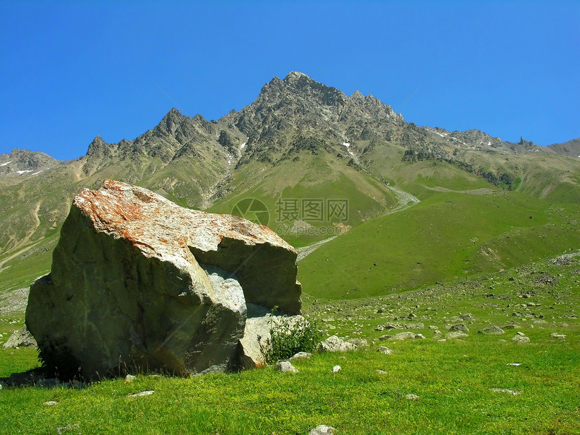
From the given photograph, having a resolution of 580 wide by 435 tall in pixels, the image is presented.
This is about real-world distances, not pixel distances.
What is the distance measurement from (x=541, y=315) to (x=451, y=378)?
81.7ft

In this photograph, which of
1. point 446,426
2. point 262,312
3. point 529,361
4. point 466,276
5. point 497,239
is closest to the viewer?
point 446,426

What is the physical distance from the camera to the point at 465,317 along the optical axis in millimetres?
31719

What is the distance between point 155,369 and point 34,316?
259 inches

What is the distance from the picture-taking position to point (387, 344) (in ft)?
62.0

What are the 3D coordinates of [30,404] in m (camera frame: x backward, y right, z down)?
(-10.83, -7.92, 5.69)

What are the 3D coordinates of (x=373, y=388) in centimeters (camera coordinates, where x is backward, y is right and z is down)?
(-1089, 255, 523)

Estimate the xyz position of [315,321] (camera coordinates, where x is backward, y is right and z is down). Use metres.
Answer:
(-17.80, 1.27, 5.20)

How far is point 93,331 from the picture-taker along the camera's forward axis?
14180 mm

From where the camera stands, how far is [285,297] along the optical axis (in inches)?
730

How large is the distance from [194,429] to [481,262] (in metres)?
74.8

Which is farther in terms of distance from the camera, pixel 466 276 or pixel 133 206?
pixel 466 276

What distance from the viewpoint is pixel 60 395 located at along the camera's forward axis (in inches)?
457

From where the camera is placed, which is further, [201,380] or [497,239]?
[497,239]

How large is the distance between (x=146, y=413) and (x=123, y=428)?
2.94ft

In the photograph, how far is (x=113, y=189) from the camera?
16.2 metres

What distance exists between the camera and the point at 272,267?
1798 cm

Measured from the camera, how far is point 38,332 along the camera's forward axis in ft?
50.3

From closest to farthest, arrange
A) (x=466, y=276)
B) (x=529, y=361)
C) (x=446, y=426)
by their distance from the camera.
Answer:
(x=446, y=426), (x=529, y=361), (x=466, y=276)

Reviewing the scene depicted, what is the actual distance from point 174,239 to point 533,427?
12.7m

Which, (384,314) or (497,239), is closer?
(384,314)

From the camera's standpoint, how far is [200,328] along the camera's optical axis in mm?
13688

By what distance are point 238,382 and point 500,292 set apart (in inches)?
1734
